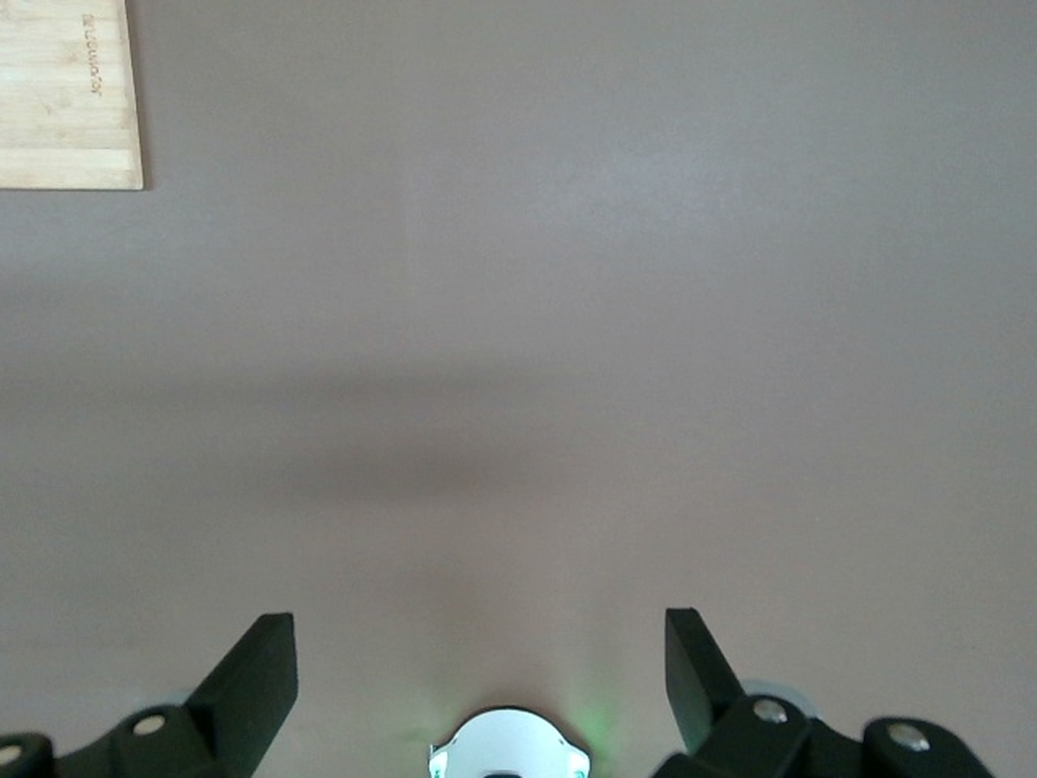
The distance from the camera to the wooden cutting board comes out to 0.605 m.
